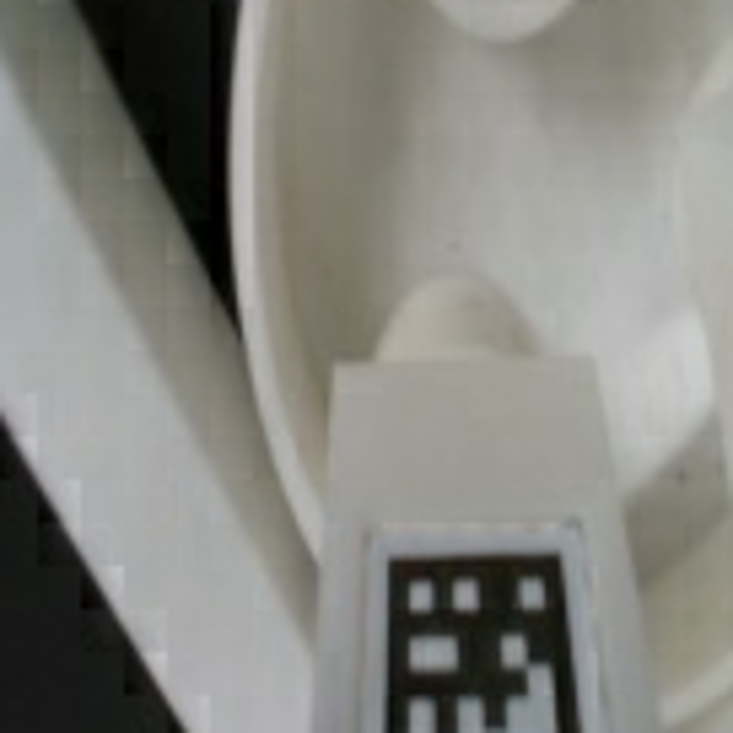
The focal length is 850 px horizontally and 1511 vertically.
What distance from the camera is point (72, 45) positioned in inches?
5.30

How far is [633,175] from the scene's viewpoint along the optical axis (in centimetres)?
14.1

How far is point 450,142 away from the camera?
0.141 metres

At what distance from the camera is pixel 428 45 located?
0.451 feet

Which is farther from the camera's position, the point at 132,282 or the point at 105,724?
the point at 105,724

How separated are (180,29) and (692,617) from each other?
0.102 metres

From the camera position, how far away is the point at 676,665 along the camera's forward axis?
0.448ft

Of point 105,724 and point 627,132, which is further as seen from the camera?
point 105,724

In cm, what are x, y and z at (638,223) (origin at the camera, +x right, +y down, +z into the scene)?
(4.6, -1.4, 14.3)

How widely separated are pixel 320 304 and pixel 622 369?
53 mm

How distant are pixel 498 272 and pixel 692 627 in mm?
47

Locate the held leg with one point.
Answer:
(482,644)

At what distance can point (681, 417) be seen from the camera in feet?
0.486

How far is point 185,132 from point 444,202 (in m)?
0.044

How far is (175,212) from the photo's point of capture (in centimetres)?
14.5

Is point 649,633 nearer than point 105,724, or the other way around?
point 649,633

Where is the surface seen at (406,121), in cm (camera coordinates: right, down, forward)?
(0.7, -2.2, 14.0)

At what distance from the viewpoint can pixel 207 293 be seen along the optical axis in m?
0.142
